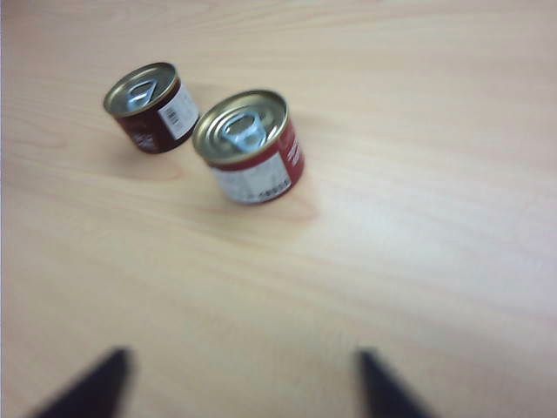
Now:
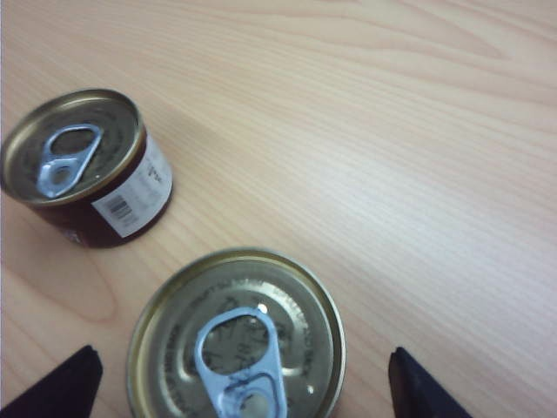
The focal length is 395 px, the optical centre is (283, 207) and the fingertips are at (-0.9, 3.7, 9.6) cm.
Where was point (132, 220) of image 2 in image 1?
[180, 127]
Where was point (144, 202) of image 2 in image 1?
[184, 115]
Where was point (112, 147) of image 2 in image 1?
[162, 85]
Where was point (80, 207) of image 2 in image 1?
[152, 115]
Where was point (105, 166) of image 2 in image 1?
[161, 92]
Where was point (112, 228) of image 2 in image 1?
[169, 131]
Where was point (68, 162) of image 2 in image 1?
[142, 96]
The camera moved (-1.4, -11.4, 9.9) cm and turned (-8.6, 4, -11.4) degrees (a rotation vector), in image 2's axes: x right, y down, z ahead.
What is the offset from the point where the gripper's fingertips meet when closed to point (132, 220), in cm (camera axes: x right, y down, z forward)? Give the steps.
In image 1: (180, 127)
Lens distortion: small
Without the rotation = (180, 127) rotated by (8.6, -4, 11.4) degrees = (170, 38)
Shift in y = 38 - 220 = -182 px
Pixels from centre = 38 - 207 = -169 px
Depth = (focal length * move down - pixels from centre * move ahead) / shift = (395 * (-11.4) - (-169) * 9.9) / (-182) = (-4503 - (-1673.1)) / (-182) = -2829.9 / (-182) = 15.5 cm
Right of the camera = (x - centre x) * depth / focal length = (132 - 283) * 15.5 / 395 = -5.9 cm
Down from the camera = (y - centre y) * depth / focal length = (220 - 207) * 15.5 / 395 = 0.5 cm
From the fingertips = (right, down, depth) - fingertips = (-5.9, 0.5, 15.5) - (-0.9, 3.7, 9.6) = (-5.0, -3.2, 5.9) cm
Between the fingers? no
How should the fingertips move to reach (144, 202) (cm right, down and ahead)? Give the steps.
In image 1: (184, 115)
Lens distortion: small
Without the rotation = (184, 115) rotated by (8.6, -4, 11.4) degrees = (176, 25)
Shift in y = 25 - 202 = -177 px
Pixels from centre = 25 - 207 = -182 px
Depth = (focal length * move down - pixels from centre * move ahead) / shift = (395 * (-11.4) - (-182) * 9.9) / (-177) = (-4503 - (-1801.8)) / (-177) = -2701.2 / (-177) = 15.3 cm
Right of the camera = (x - centre x) * depth / focal length = (144 - 283) * 15.3 / 395 = -5.4 cm
Down from the camera = (y - centre y) * depth / focal length = (202 - 207) * 15.3 / 395 = -0.2 cm
From the fingertips = (right, down, depth) - fingertips = (-5.4, -0.2, 15.3) - (-0.9, 3.7, 9.6) = (-4.5, -3.9, 5.7) cm
Between the fingers? no
